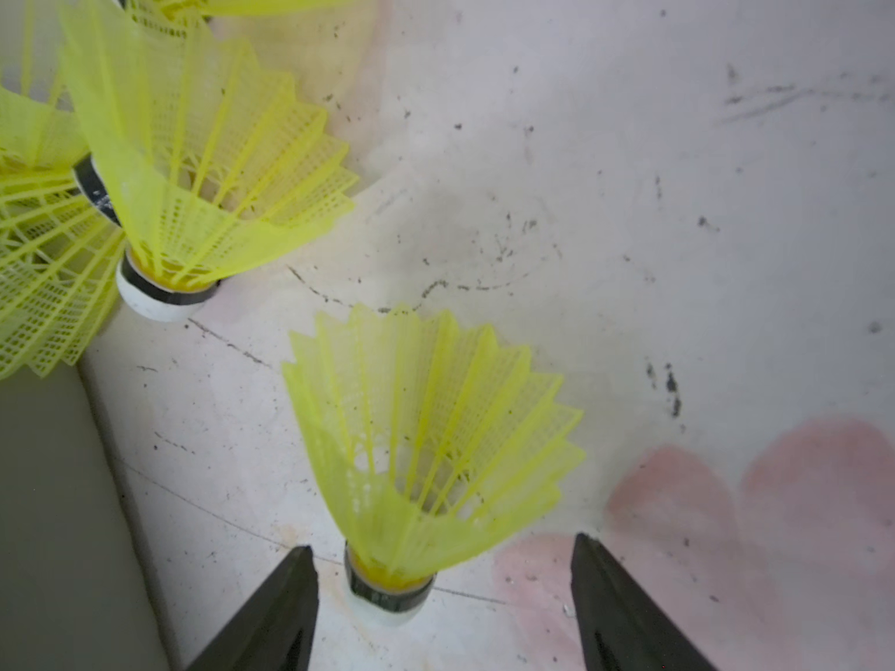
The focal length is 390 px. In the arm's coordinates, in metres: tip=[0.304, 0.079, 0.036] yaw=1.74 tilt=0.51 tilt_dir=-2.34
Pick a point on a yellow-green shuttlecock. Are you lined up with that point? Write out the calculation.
Yellow-green shuttlecock: pixel (433, 424)
Spot straight below the gripper: (468, 519)
Error right in the picture ≈ -0.010 m
Error up in the picture ≈ 0.027 m
Picture right, in the arm's axes = (cos(yaw), sin(yaw)) = (cos(1.74), sin(1.74)) = (-0.168, 0.986)
Picture up, in the arm's axes = (-sin(yaw), cos(yaw)) = (-0.986, -0.168)
Move = error right · picture right + error up · picture up = -0.010 · (-0.168, 0.986) + 0.027 · (-0.986, -0.168) = (-0.025, -0.014) m
Goal = tip + move = (0.304, 0.079) + (-0.025, -0.014) = (0.279, 0.065) m
Distance to move = √((-0.025)² + (-0.014)²) = 0.029 m
Lined up (within 0.02 m)? 0.029 ≥ 0.02, so no
